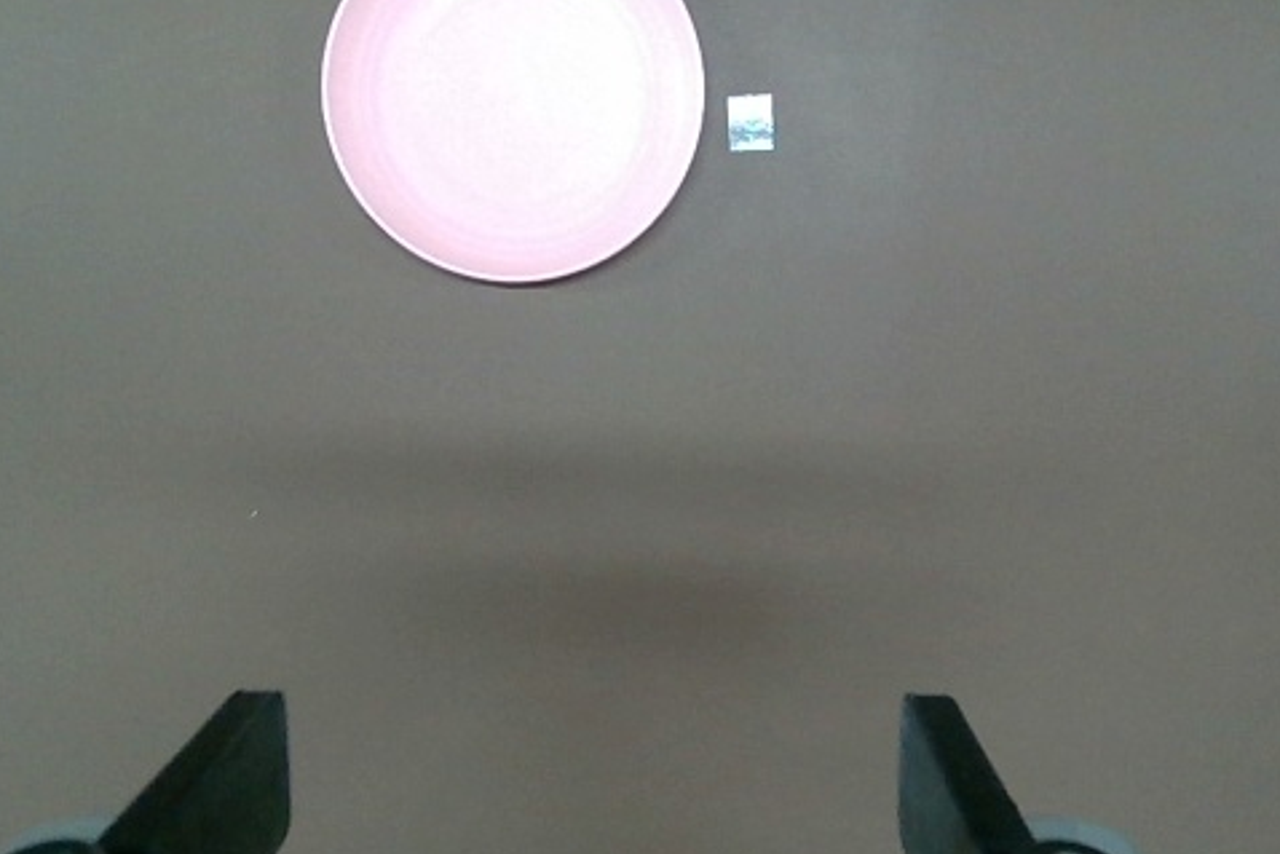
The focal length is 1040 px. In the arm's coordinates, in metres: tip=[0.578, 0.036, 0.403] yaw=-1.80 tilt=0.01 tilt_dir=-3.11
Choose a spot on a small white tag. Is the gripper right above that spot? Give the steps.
Small white tag: pixel (753, 127)
Spot straight below the gripper: (641, 363)
Offset right in the picture ~ 0.064 m
Offset up in the picture ~ 0.128 m
Picture right, in the arm's axes = (cos(yaw), sin(yaw)) = (cos(-1.80), sin(-1.80)) = (-0.227, -0.974)
Picture up, in the arm's axes = (-sin(yaw), cos(yaw)) = (0.974, -0.227)
Move = offset right * picture right + offset up * picture up = 0.064 * (-0.227, -0.974) + 0.128 * (0.974, -0.227) = (0.110, -0.091) m
Target = tip + move = (0.578, 0.036) + (0.110, -0.091) = (0.688, -0.055) m
Length of the move = sqrt(0.110**2 + (-0.091)**2) = 0.143 m
Lined up (within 0.02 m)? 0.143 >= 0.02, so no
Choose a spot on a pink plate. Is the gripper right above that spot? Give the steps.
Pink plate: pixel (512, 84)
Spot straight below the gripper: (641, 363)
Offset right in the picture ~ -0.065 m
Offset up in the picture ~ 0.152 m
Picture right, in the arm's axes = (cos(yaw), sin(yaw)) = (cos(-1.80), sin(-1.80)) = (-0.227, -0.974)
Picture up, in the arm's axes = (-sin(yaw), cos(yaw)) = (0.974, -0.227)
Move = offset right * picture right + offset up * picture up = -0.065 * (-0.227, -0.974) + 0.152 * (0.974, -0.227) = (0.163, 0.029) m
Target = tip + move = (0.578, 0.036) + (0.163, 0.029) = (0.741, 0.065) m
Length of the move = sqrt(0.163**2 + 0.029**2) = 0.166 m
Lined up (within 0.02 m)? 0.166 >= 0.02, so no
